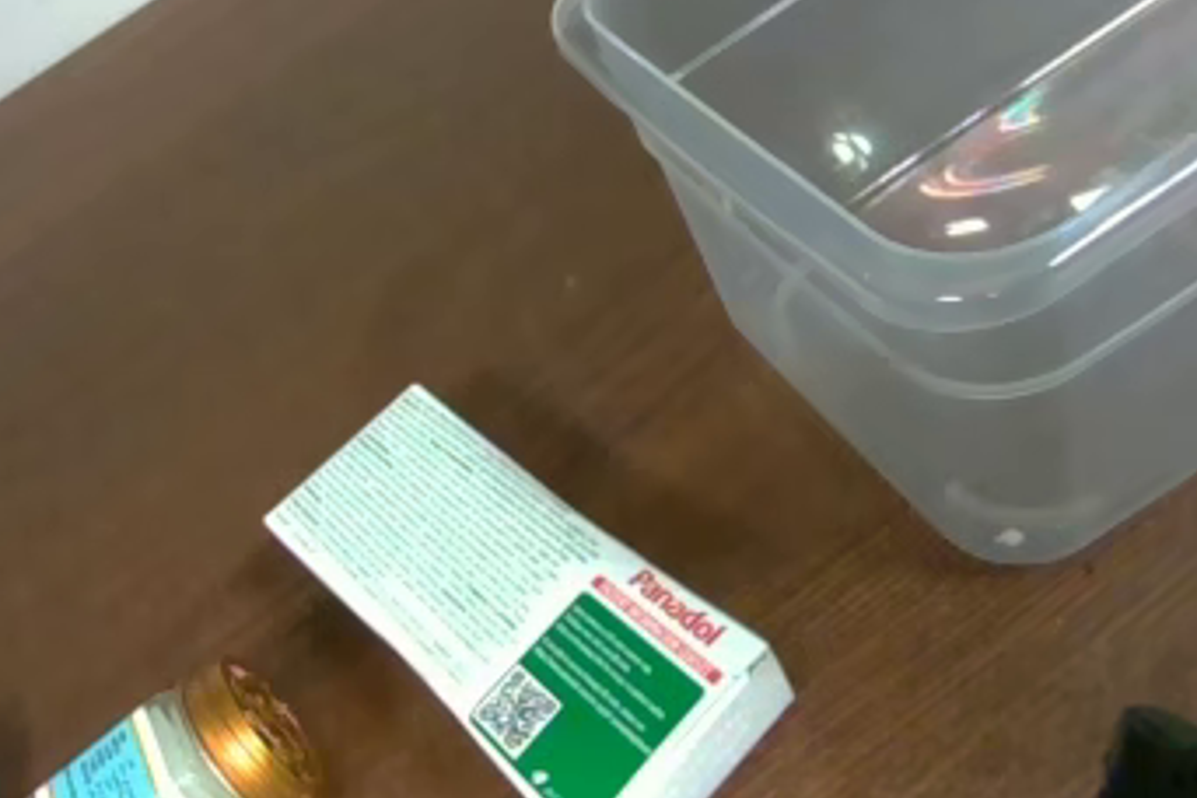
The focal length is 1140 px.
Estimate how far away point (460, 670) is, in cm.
22.6
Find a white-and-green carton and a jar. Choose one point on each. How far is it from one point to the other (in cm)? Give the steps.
White-and-green carton: at (610, 687), depth ≈ 21.2 cm
Jar: at (190, 789), depth ≈ 22.3 cm
Gap across the image ≈ 8.5 cm
Depth gap = 22.3 - 21.2 = 1.1 cm
Distance = sqrt(gap across the image^2 + depth gap^2) = sqrt(8.5^2 + 1.1^2) = 8.6 cm
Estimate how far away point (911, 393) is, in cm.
20.2
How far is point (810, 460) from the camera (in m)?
0.263
